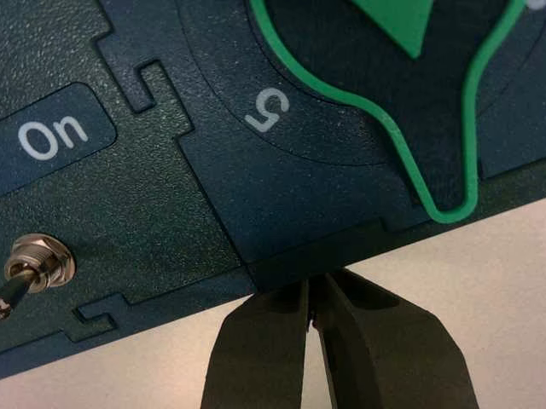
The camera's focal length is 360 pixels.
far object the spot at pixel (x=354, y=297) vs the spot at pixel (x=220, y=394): The spot at pixel (x=354, y=297)
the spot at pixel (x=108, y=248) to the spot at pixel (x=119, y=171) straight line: 24 mm
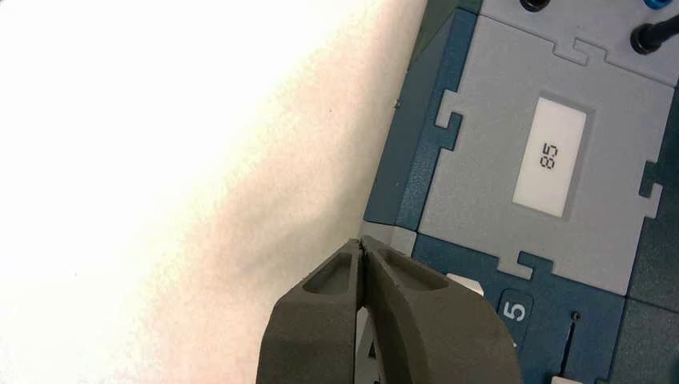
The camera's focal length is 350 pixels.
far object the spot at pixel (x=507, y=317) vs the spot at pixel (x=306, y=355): The spot at pixel (x=507, y=317)
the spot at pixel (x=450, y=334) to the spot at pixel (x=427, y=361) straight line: 7 mm
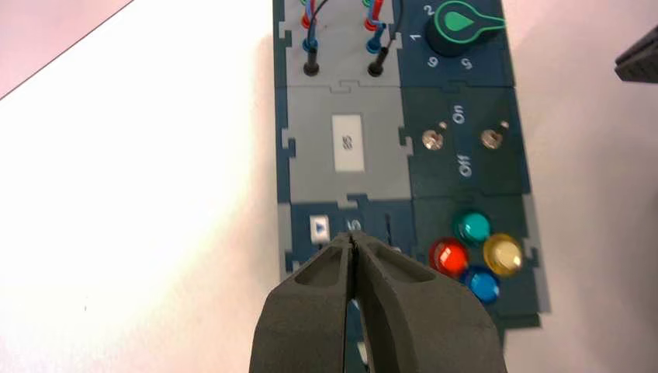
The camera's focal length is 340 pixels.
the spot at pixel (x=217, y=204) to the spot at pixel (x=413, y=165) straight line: 201 mm
